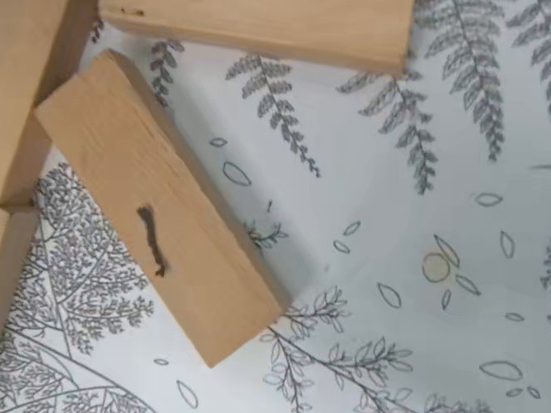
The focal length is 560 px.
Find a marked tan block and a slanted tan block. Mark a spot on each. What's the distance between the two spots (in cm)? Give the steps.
Marked tan block: pixel (105, 121), depth ≈ 13.9 cm
Slanted tan block: pixel (27, 17), depth ≈ 13.7 cm
Offset across the image ≈ 3.0 cm
Depth offset = 13.9 − 13.7 = 0.2 cm
Distance = √(offset across the image² + depth offset²) = √(3.0² + 0.2²) = 3.0 cm
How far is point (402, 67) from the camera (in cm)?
13.6
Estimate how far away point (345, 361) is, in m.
0.156
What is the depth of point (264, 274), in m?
0.144
